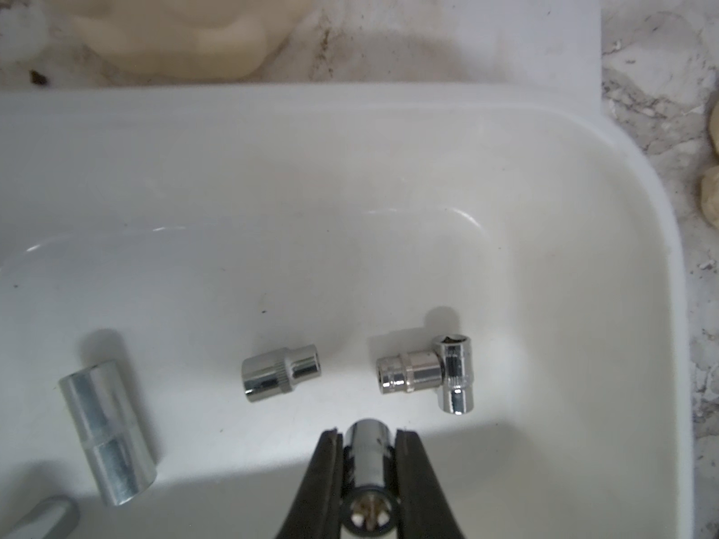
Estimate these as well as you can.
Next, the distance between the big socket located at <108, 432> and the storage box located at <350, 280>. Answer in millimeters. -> I'd say 105 millimeters.
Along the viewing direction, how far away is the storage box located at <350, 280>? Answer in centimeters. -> Roughly 13.2 centimeters.
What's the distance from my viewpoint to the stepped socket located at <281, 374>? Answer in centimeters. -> That's 11.9 centimeters.
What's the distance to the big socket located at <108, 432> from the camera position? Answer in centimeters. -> It's about 11.1 centimeters away.
